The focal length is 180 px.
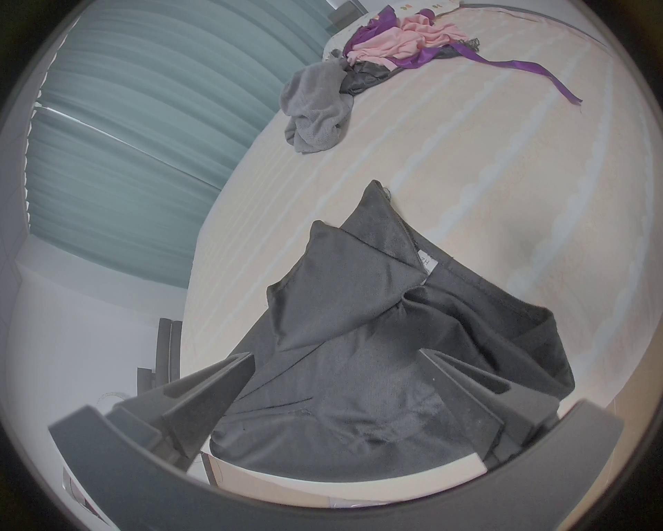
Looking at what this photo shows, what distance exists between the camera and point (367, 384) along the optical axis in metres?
0.127

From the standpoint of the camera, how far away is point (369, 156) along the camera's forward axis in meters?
0.219

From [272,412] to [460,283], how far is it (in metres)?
0.260

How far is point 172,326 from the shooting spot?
1612mm

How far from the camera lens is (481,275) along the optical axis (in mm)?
109

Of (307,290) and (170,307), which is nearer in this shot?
(307,290)

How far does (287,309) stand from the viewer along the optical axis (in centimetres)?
21.7

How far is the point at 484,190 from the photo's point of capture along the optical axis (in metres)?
0.118

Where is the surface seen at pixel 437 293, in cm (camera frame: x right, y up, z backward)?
(7.8, -2.1, -12.0)

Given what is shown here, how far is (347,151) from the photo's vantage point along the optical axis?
254 millimetres

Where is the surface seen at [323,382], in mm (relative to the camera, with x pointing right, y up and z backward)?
(-8, -120, -164)

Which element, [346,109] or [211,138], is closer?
[346,109]

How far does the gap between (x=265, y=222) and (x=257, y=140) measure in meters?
0.911

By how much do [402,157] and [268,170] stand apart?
44.0 centimetres

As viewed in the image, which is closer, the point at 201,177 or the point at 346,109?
the point at 346,109

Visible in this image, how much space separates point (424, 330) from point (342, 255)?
10.9 centimetres

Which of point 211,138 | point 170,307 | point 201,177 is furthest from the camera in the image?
point 170,307

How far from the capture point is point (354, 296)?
0.551 feet

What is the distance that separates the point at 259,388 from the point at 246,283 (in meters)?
0.204

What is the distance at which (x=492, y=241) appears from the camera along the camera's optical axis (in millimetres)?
108

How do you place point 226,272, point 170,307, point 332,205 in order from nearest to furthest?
point 332,205 < point 226,272 < point 170,307

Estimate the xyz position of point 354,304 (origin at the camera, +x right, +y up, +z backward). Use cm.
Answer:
(2.2, -3.6, -16.4)

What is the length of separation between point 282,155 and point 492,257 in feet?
1.742
